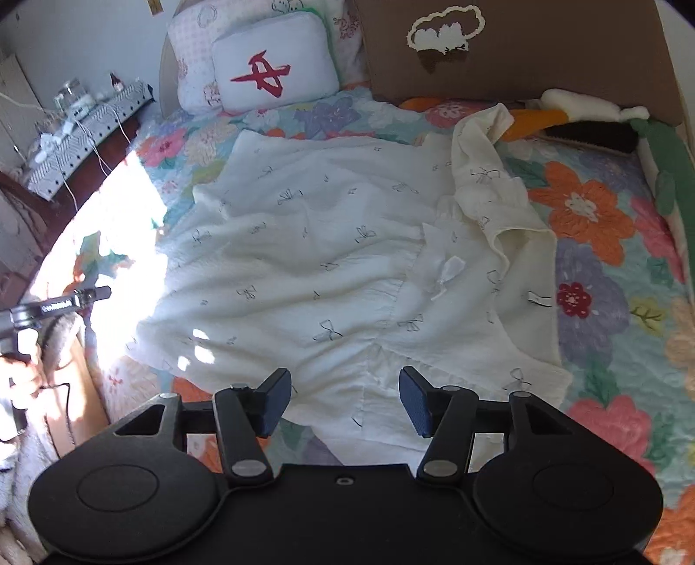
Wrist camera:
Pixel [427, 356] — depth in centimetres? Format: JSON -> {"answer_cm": 30.6}
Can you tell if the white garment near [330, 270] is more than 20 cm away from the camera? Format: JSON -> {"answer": true}
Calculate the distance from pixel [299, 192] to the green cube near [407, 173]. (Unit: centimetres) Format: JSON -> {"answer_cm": null}
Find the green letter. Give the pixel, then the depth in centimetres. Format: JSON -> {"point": null, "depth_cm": null}
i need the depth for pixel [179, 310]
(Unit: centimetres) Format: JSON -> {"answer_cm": 40.9}
